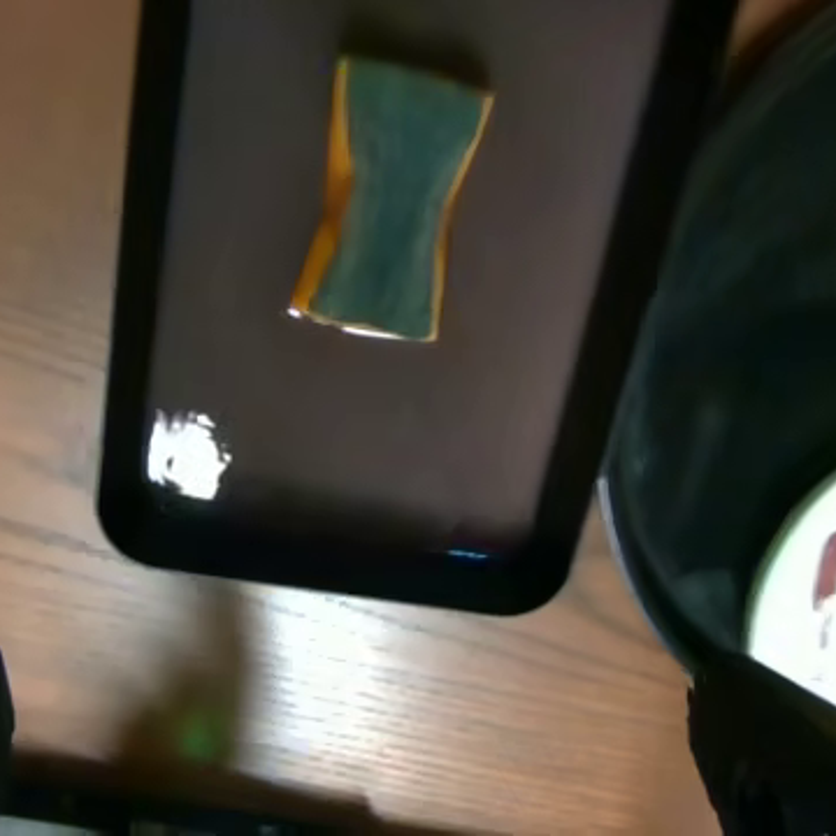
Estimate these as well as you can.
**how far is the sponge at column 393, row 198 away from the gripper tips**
roughly 200 mm

